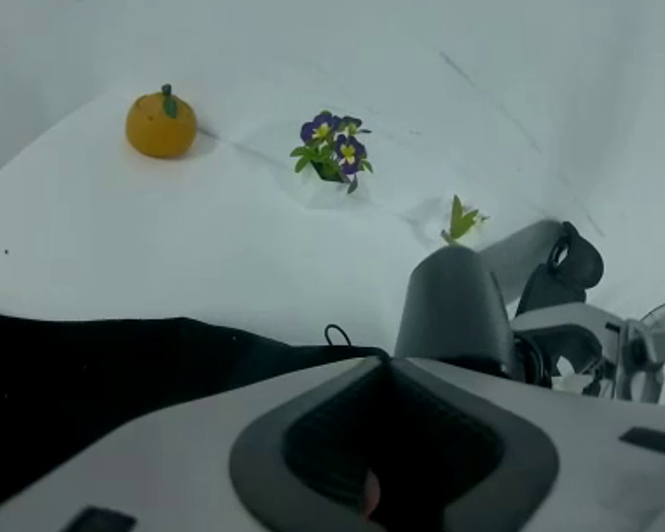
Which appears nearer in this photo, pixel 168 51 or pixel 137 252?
pixel 137 252

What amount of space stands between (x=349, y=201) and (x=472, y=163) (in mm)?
273

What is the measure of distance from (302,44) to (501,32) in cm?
32.6

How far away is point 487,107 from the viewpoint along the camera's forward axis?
1.226 feet

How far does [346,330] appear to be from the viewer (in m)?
0.323

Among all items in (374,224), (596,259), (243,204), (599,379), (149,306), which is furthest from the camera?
(596,259)

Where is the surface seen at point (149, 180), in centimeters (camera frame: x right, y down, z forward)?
(-24.2, -10.2, 30.8)

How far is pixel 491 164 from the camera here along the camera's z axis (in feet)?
1.547

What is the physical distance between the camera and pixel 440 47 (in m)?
0.303

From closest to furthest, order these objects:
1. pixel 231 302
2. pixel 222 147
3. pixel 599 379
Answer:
pixel 599 379, pixel 231 302, pixel 222 147

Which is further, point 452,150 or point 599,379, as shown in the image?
point 452,150

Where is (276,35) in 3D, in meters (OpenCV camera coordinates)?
(-0.096, -0.327, 0.300)

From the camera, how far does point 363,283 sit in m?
0.387

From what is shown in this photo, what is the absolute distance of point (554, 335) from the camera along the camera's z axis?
171mm

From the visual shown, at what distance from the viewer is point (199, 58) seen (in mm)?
318

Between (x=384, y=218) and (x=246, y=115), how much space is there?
0.330 m

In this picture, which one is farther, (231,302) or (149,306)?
(231,302)

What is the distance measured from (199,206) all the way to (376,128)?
31.1 centimetres

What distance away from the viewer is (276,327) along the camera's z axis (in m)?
0.286

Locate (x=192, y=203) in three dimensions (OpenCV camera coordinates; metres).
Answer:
(-0.183, -0.077, 0.326)

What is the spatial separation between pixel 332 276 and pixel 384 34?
1.213 ft

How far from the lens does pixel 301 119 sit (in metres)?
0.404

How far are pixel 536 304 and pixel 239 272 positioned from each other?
704mm
